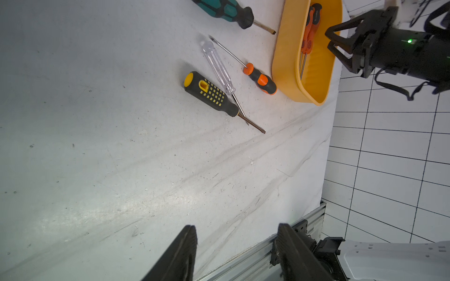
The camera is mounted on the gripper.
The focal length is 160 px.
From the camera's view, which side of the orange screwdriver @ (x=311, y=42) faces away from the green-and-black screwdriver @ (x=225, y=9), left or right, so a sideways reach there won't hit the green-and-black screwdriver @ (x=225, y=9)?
Right.

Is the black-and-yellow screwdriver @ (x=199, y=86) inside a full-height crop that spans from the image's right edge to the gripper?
No.

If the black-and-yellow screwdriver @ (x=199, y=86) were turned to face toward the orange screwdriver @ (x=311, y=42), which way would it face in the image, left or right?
Right.

